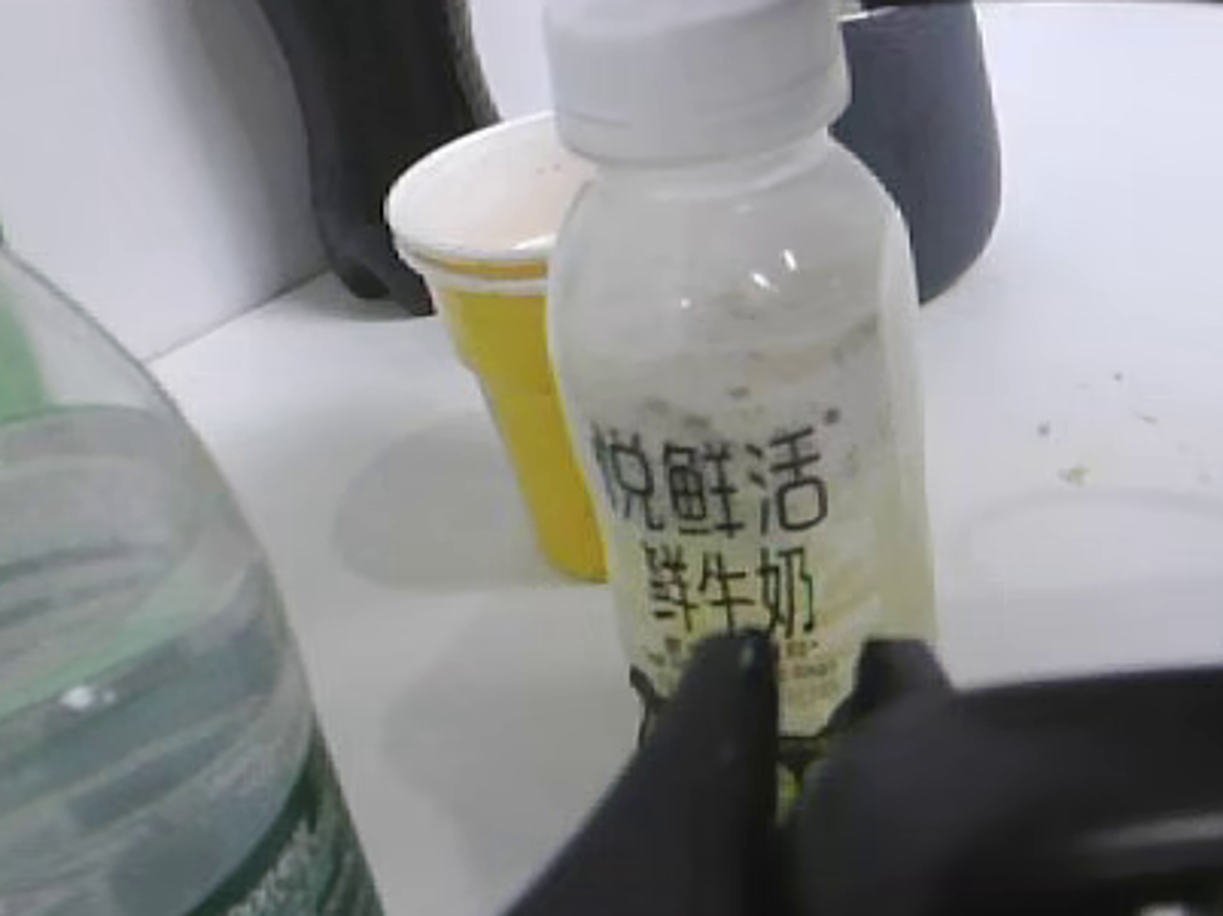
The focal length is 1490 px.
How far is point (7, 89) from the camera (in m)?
0.40
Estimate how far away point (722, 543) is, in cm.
21.1
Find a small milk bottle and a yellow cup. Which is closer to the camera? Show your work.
Small milk bottle: at (734, 366), depth ≈ 19.9 cm
Yellow cup: at (521, 318), depth ≈ 28.5 cm
Compare the depths: 19.9 < 28.5
Closer: small milk bottle
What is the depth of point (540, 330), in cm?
28.5
